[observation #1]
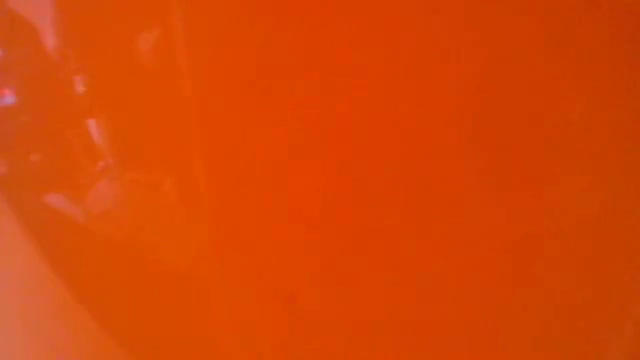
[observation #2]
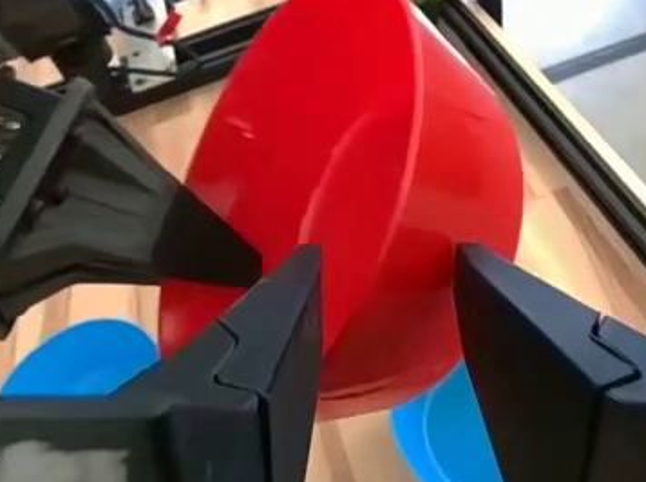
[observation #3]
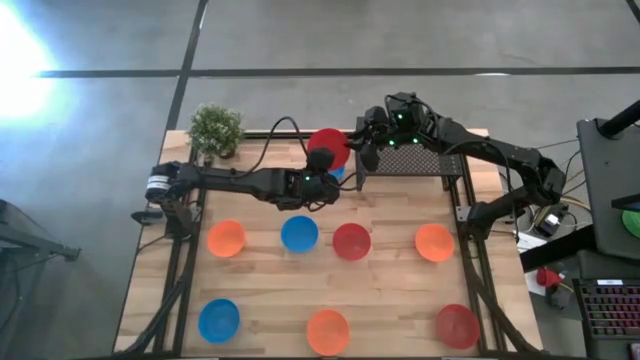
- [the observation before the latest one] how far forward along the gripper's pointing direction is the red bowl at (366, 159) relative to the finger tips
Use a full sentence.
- Along the gripper's pointing direction, the red bowl at (366, 159) lies ahead of the fingertips by 8.8 cm.
